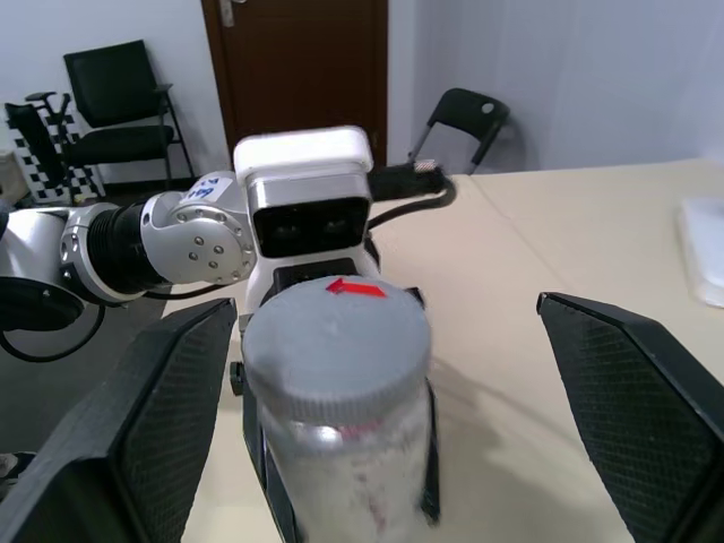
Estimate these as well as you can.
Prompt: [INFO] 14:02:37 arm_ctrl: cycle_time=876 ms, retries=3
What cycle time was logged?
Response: The logged cycle time was 876 ms.

Prompt: distance from point (673, 214) to point (325, 386), in inches? Round it. Leave out the unit.
Response: 25

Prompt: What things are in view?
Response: There is a jar with a grey lid, a white and silver robot arm, black gripper fingers, a pale table, chairs and a brown door.

Prompt: Estimate, in the real 3D scene, the distance from the ribbed grey lid located at (338, 339) to point (40, 250). I need it in inches. Round it. Leave out the unit.
Response: 10

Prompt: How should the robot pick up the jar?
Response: Grip it firmly around its sides and keep it upright so nothing spills.

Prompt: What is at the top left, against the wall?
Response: A black chair with armrests

